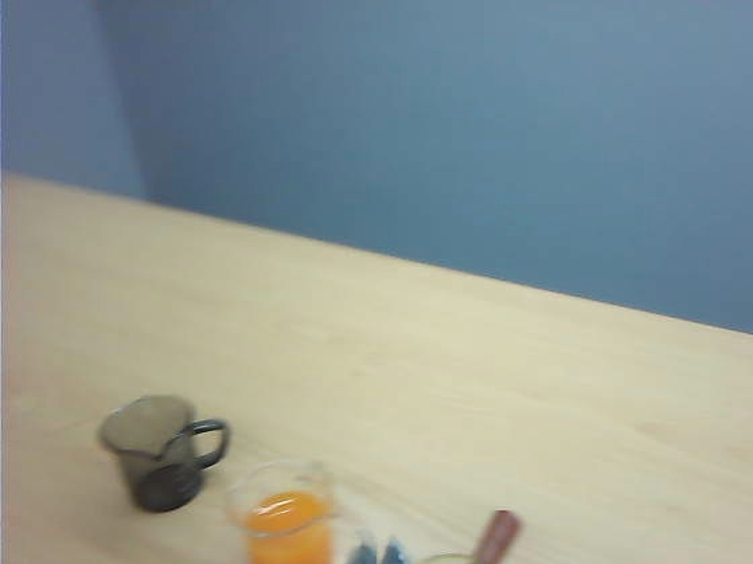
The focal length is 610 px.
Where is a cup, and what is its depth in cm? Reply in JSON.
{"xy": [148, 433], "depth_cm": 44.0}
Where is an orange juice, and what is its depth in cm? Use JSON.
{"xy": [288, 544], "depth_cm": 35.0}
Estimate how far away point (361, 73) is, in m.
1.542
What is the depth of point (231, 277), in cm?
72.4
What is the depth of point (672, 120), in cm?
129.3
